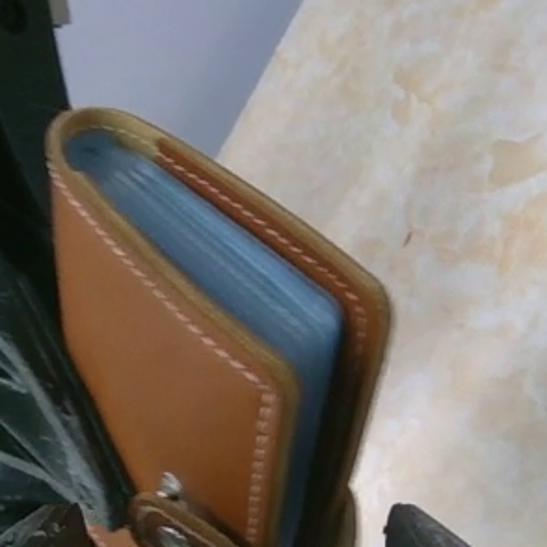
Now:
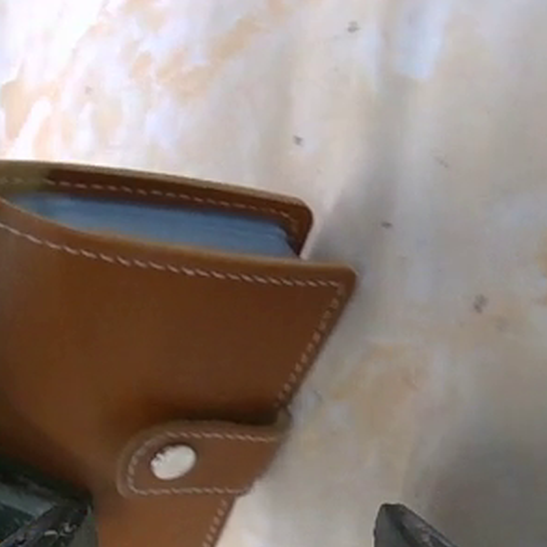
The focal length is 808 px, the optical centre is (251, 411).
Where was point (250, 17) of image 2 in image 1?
out of view
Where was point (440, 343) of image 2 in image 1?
out of view
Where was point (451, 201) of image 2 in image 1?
out of view
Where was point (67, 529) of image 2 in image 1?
on the gripper
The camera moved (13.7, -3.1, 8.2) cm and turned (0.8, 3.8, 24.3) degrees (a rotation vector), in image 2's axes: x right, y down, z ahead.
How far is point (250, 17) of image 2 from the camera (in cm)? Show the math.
Match in image 1: out of view, so can't triangulate
Depth by eye: about 19.4 cm
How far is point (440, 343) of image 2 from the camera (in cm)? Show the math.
Match in image 1: out of view, so can't triangulate
Depth by eye: about 14.9 cm
